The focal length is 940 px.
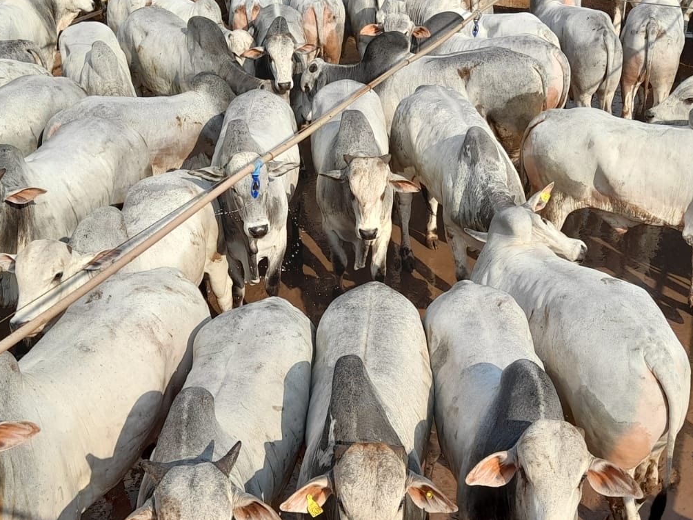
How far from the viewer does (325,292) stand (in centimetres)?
810

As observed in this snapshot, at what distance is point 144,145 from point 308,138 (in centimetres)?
194

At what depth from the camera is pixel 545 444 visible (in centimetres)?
418

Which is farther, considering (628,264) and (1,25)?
(1,25)

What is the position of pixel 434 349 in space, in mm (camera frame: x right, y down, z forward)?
(518, 526, 5571)

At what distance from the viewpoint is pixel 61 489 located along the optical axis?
4866 mm

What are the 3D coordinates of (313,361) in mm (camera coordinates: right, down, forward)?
(-194, 596, 5616)

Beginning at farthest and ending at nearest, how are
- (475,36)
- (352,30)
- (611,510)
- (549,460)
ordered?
(352,30)
(475,36)
(611,510)
(549,460)

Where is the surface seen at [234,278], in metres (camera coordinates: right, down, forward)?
(-0.91, 0.15, 7.73)

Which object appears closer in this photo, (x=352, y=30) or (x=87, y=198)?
(x=87, y=198)

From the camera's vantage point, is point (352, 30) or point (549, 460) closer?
point (549, 460)

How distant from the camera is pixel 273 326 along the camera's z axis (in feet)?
18.2

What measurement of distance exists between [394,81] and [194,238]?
10.7 ft

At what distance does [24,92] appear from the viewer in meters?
8.67

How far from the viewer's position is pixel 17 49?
9862 mm

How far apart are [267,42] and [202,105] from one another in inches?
54.1

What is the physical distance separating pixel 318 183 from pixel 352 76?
2.21 meters

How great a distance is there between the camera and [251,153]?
23.0 ft

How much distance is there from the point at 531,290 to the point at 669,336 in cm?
97

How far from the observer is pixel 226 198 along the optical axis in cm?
728

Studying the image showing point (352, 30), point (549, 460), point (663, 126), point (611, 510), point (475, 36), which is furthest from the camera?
point (352, 30)

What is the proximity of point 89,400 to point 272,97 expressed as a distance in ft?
13.8

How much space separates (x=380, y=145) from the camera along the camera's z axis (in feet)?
27.5
